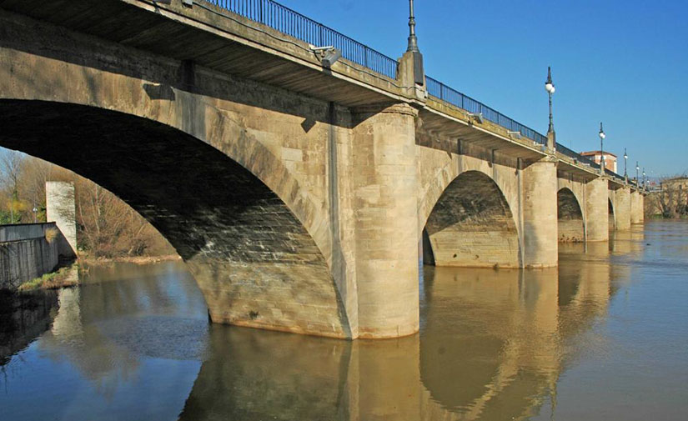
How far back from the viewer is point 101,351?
48.6 feet

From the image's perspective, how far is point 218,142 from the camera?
35.4ft

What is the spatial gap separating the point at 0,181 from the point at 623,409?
5842 centimetres

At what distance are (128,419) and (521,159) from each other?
995 inches

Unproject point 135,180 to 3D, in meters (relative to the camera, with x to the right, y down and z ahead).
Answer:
(-4.59, -0.66, 13.05)

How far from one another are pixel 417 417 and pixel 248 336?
21.5 ft

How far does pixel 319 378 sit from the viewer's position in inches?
502

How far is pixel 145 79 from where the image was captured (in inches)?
368

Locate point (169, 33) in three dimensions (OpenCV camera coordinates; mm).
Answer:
(-2612, -2650, 8891)

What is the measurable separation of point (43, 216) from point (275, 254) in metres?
32.1

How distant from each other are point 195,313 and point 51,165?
39822 mm

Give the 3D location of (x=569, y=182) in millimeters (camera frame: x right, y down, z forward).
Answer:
(16498, -2078, 43469)

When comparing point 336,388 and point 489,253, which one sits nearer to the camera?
point 336,388

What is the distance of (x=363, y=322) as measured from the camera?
15156mm

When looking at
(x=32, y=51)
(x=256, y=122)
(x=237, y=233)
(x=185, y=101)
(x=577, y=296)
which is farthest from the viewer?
(x=577, y=296)

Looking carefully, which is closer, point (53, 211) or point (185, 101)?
point (185, 101)

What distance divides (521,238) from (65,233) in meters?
25.9

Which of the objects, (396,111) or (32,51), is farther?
(396,111)

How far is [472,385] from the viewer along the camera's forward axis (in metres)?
12.3

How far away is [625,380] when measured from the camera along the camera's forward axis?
12320 millimetres

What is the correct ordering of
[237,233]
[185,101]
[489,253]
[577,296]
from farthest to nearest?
[489,253] > [577,296] > [237,233] > [185,101]

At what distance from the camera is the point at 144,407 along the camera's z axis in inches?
436

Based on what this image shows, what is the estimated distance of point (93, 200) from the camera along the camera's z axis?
38.8 meters
